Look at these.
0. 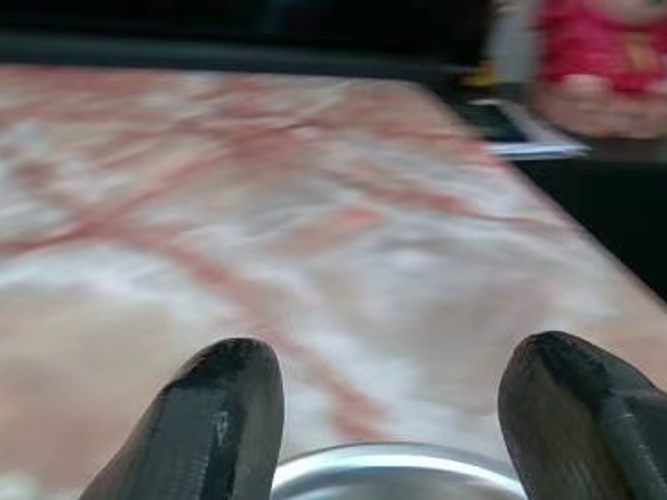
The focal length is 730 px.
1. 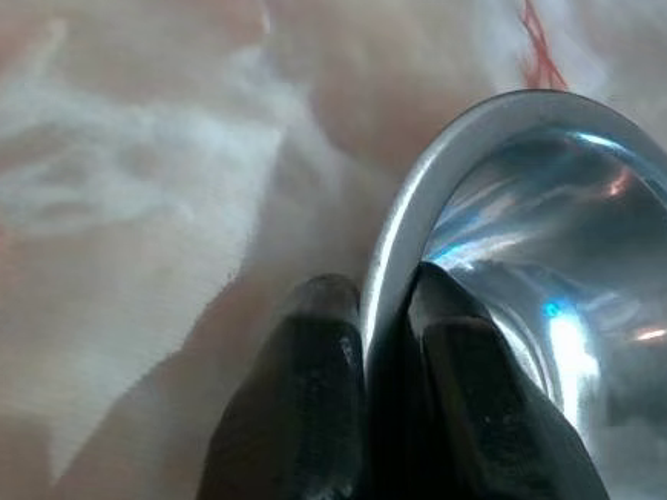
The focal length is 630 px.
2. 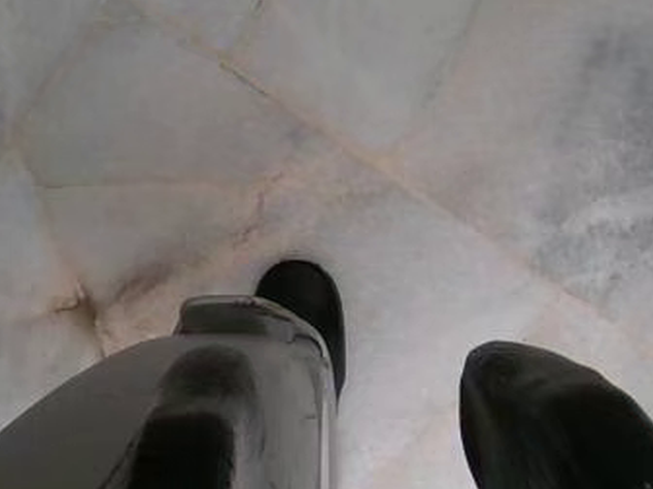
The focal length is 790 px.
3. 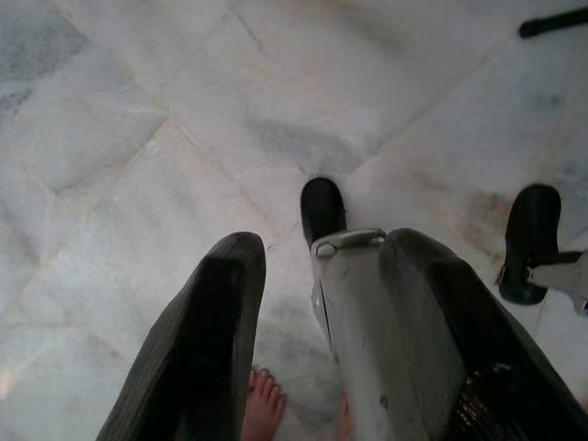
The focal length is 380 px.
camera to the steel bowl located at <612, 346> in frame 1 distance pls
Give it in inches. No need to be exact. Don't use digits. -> Six inches
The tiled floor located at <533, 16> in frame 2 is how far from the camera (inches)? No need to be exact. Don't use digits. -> Twenty-five inches
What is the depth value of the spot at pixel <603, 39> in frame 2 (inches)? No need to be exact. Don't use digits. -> Twenty-five inches
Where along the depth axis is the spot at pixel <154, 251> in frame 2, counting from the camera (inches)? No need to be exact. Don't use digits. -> Twenty-four inches
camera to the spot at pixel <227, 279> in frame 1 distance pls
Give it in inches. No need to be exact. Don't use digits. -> Five inches
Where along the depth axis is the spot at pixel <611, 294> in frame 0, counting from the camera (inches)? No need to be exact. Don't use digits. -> Sixteen inches
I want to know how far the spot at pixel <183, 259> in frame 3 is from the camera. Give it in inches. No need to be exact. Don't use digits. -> Twenty-seven inches
